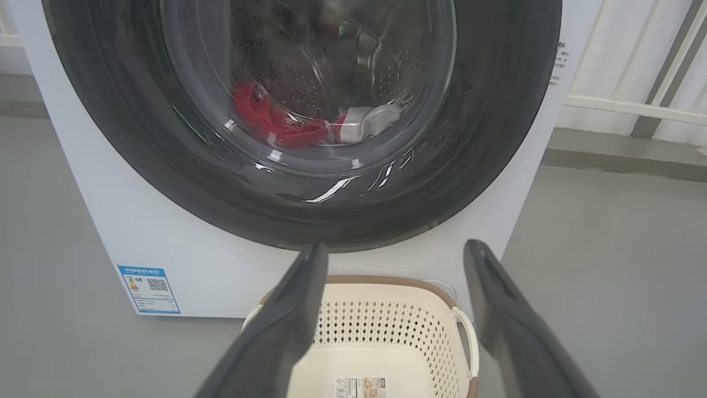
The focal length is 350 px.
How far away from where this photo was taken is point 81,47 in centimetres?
35.7

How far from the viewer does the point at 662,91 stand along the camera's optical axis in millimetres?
1329

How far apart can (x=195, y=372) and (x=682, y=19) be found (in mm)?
1936

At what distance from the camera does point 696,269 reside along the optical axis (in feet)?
2.71

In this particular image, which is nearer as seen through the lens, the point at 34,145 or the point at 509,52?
the point at 509,52

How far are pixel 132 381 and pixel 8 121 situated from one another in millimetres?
1169

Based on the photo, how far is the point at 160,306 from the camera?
0.61 meters

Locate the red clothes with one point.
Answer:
(273, 119)

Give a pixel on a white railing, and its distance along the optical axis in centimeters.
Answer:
(691, 116), 132.2 centimeters

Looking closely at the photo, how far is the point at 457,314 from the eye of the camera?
49.5 cm

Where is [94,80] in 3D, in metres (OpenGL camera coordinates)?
(-0.255, 0.117, -0.377)

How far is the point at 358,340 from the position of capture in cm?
60.9

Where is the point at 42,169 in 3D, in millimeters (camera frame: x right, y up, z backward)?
(-854, 80, -1044)

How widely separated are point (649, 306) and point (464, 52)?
78.4 centimetres

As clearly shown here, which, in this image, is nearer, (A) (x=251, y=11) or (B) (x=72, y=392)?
(A) (x=251, y=11)

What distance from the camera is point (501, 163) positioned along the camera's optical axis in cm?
39.2

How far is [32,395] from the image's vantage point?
53.4cm

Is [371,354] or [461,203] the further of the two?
[371,354]

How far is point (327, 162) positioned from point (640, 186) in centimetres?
137.1
